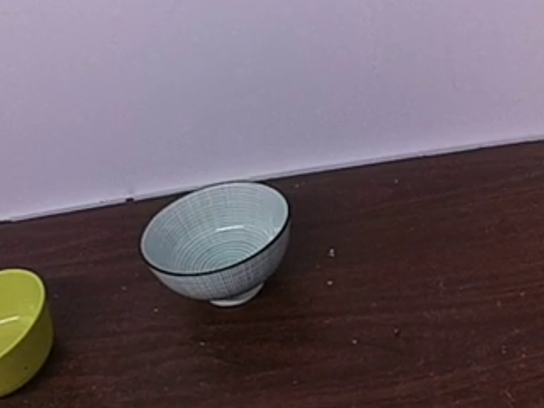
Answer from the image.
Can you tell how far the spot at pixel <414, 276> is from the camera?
0.403 meters
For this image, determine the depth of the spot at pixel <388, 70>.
0.525 meters
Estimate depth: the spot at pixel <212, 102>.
0.556 meters
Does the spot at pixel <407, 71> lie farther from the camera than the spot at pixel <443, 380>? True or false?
true
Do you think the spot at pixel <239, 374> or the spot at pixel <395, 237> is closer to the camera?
the spot at pixel <239, 374>
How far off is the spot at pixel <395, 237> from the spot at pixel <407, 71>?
0.174 meters
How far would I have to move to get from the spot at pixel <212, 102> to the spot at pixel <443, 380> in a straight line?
0.350 meters
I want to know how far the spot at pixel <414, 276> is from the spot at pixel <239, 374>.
0.143 meters
